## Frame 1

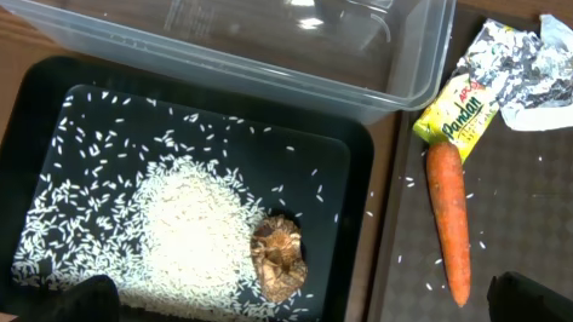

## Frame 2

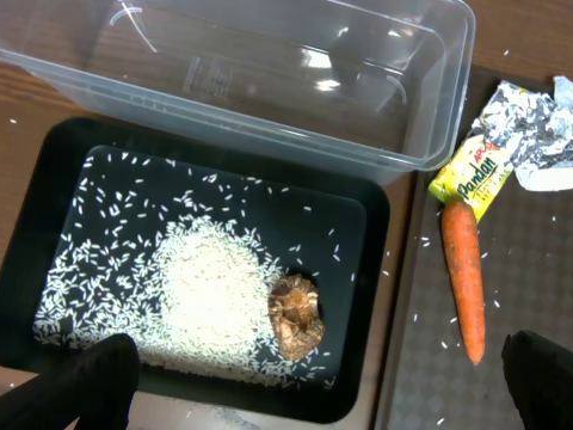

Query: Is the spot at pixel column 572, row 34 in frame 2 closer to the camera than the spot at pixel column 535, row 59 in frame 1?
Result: no
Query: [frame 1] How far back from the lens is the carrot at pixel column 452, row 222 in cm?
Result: 31.4 cm
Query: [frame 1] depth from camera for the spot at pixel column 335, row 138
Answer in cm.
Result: 34.0 cm
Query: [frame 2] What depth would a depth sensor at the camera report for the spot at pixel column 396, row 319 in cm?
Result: 32.2 cm
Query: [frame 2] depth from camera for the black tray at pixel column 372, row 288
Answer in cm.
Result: 30.5 cm
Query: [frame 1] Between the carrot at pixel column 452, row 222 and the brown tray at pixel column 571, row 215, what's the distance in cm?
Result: 12.5 cm
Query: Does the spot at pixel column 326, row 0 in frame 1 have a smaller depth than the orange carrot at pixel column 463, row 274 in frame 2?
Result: no
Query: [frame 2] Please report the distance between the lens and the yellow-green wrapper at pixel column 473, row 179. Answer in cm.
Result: 33.0 cm
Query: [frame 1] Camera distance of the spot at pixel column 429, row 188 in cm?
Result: 33.6 cm
